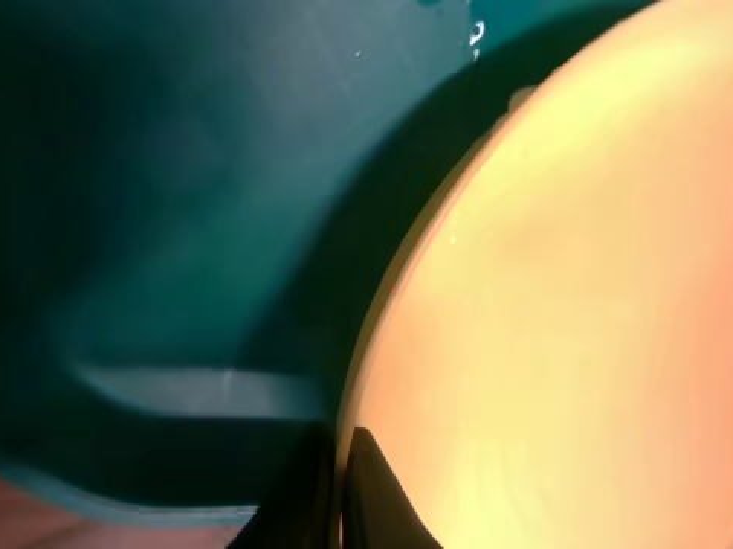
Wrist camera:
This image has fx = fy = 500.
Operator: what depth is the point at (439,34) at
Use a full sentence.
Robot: The z-distance from the camera to the point at (439,34) is 9.4 centimeters.
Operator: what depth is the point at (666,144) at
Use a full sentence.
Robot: The z-distance from the camera to the point at (666,144) is 12.1 centimeters.
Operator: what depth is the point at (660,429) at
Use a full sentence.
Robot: The z-distance from the camera to the point at (660,429) is 14.5 centimeters.
